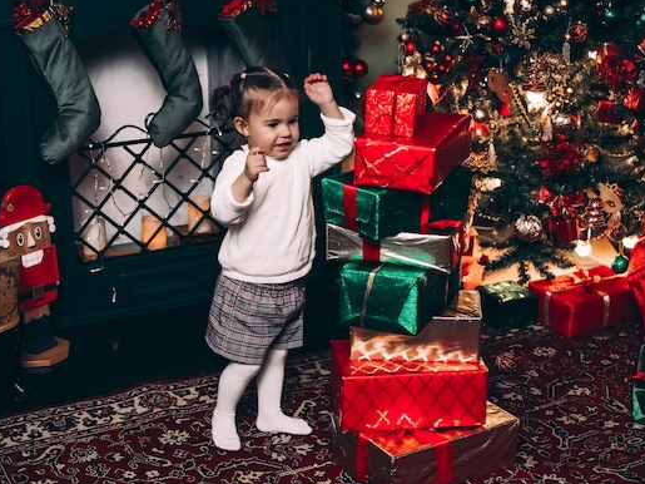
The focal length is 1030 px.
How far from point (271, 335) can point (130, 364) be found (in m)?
0.95

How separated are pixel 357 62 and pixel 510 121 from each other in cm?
72

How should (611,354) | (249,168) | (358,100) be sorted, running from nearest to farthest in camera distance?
(249,168)
(611,354)
(358,100)

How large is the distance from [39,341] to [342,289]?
147 cm

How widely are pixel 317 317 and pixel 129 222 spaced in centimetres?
99

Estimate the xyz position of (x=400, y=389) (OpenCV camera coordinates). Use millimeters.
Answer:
(217, 412, 2878)

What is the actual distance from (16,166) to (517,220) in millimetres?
2022

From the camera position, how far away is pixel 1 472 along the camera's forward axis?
2993 mm

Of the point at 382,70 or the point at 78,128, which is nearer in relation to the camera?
the point at 78,128

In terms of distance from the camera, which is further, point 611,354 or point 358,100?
point 358,100

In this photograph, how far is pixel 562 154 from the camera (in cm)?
416

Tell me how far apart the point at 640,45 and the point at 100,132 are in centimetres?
223

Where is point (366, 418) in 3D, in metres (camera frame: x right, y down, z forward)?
(0.12, 0.49, 2.87)

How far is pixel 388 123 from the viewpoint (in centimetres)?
279

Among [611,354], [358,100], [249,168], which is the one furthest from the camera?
[358,100]

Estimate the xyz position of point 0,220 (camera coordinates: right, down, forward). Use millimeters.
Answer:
(-1118, -76, 3563)

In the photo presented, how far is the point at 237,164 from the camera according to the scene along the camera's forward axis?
287 centimetres

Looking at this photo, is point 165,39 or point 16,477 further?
point 165,39

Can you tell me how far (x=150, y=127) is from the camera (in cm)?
402

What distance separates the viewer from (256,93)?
2.84 meters

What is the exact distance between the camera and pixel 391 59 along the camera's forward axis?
4.91 metres

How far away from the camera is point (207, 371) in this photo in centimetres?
367

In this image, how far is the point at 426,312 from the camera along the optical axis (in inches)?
112
